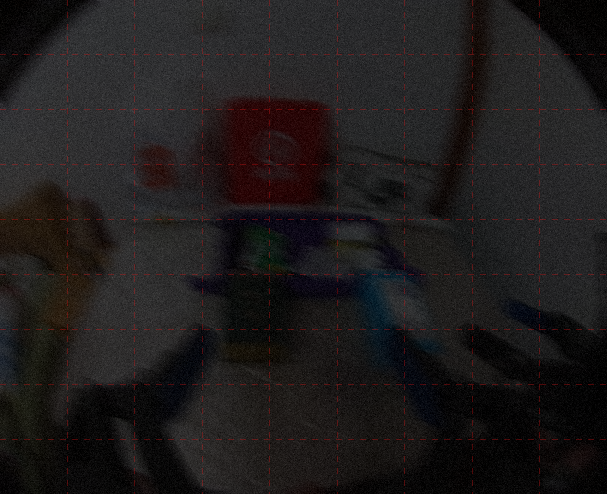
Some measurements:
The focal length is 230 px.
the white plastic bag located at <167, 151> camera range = 16 in
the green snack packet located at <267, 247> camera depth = 16 in
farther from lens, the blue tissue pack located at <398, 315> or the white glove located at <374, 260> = The white glove
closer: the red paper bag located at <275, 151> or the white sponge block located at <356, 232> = The white sponge block
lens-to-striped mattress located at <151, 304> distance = 13 in
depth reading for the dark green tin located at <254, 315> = 11 in
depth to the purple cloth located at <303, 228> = 20 in
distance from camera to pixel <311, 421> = 10 in
